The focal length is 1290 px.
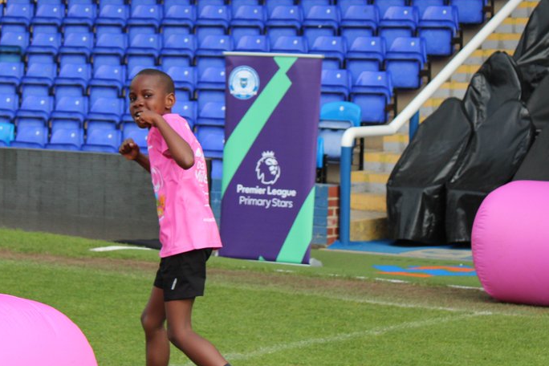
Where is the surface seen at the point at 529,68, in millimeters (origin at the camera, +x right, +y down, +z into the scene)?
(2924, -1315, 14948)

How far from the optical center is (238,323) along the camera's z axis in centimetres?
807

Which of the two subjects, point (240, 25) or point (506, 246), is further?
point (240, 25)

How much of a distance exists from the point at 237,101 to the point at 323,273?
6.77ft

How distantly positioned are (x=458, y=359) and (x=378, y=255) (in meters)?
5.41

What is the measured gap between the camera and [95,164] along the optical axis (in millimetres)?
13259

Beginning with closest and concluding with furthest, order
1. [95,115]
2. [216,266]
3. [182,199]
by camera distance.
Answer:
[182,199], [216,266], [95,115]

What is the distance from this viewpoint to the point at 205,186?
17.5 feet

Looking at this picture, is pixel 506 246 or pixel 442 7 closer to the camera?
pixel 506 246

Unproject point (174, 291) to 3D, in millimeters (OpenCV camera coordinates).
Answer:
(-398, 433, 5155)

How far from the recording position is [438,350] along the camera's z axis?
286 inches

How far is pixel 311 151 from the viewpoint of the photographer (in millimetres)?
11728

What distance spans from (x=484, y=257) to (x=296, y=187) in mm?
3037

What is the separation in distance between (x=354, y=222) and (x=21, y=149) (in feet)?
11.9

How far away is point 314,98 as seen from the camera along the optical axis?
38.3 ft

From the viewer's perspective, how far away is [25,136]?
15.5 m

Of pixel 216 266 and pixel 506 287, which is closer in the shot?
pixel 506 287

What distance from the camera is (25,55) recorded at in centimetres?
1720

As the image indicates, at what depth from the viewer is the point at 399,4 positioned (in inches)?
635

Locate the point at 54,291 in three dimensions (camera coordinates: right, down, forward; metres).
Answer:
(-1.56, 0.78, 9.18)

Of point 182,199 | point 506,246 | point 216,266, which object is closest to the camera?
point 182,199

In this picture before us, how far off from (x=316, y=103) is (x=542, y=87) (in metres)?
3.56

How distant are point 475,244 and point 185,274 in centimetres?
419
